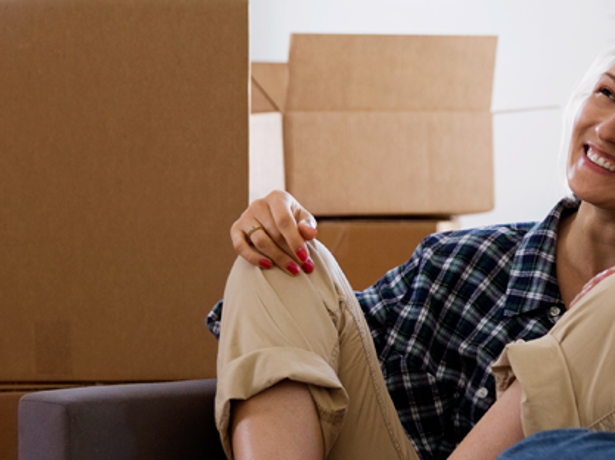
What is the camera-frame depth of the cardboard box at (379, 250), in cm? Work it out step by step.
Edge pixels: (317, 227), (457, 227)
Real size across the view ≈ 23.6 cm
Apparent size = 457 - 317 = 140 px
Focal length ≈ 1220 px
Depth = focal length * real size / apparent size = 1220 * 23.6 / 140 = 205.7 cm
